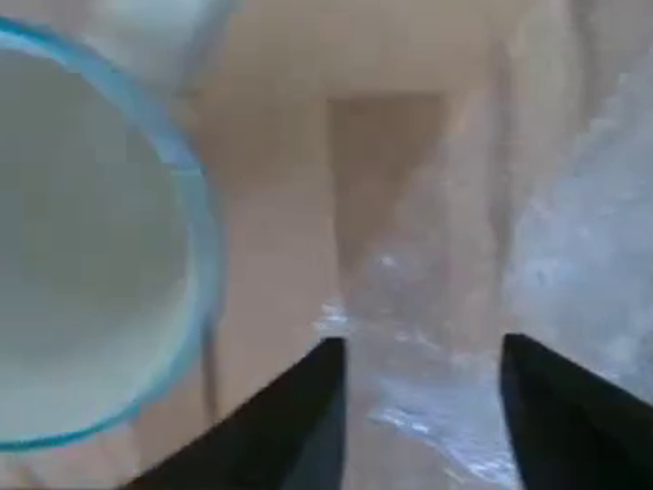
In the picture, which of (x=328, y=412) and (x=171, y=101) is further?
(x=171, y=101)

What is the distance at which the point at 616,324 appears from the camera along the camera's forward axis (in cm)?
24.6

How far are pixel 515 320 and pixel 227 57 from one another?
149 millimetres

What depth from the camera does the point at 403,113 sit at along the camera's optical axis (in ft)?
0.714

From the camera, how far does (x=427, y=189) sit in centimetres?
22.5

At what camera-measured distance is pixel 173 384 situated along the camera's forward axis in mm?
244

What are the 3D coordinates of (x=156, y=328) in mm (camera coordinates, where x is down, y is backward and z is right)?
(31, -229, -62)

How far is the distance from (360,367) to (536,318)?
7.5cm

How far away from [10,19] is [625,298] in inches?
9.66

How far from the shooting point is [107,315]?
0.226 m

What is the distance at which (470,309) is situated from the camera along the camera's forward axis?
0.788ft

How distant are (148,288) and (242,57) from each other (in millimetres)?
88

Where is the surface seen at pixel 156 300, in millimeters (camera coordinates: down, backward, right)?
(20, -227, -61)

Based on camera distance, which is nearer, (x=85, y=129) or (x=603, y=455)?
(x=603, y=455)

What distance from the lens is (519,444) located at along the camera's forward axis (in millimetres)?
93

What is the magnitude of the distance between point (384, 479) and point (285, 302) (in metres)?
0.095

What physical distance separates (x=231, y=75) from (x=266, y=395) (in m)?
0.155

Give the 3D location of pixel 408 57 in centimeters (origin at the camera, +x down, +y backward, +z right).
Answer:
(-6.5, -21.2, 2.9)

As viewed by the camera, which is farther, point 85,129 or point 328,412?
point 85,129

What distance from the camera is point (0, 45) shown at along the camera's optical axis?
19.8cm

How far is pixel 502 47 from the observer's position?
0.212 metres
